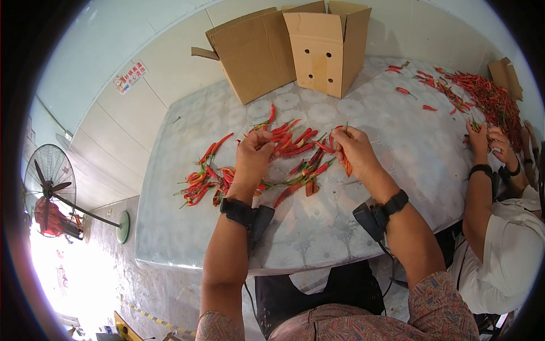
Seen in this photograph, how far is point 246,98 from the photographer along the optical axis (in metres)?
0.49

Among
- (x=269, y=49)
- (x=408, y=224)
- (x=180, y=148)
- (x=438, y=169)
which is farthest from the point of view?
(x=180, y=148)

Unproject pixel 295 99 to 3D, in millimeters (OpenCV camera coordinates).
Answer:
(22, -239, 479)

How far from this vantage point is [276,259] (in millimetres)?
308

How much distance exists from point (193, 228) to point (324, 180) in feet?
1.06

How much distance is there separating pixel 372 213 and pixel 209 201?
352 mm

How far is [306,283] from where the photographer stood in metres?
0.89

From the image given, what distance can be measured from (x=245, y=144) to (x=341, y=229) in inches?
9.44

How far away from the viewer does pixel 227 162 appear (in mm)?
428

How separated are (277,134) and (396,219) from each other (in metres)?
0.32

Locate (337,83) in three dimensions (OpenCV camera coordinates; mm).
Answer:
(135, -264, 409)

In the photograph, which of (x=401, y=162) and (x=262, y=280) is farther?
(x=262, y=280)

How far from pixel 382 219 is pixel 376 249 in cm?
7.3

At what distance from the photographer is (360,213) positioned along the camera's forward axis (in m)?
0.27

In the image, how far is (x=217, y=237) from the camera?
273 millimetres

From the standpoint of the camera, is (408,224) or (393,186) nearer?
(408,224)

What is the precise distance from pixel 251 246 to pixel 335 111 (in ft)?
1.28

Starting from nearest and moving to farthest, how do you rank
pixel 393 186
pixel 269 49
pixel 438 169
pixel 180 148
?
pixel 393 186
pixel 438 169
pixel 269 49
pixel 180 148

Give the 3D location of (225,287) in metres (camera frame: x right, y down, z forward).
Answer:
(-0.106, 0.181, 0.242)

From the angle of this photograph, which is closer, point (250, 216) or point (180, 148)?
point (250, 216)

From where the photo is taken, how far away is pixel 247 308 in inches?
34.49

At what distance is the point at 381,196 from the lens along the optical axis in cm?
26.6

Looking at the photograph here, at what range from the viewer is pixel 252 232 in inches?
12.07
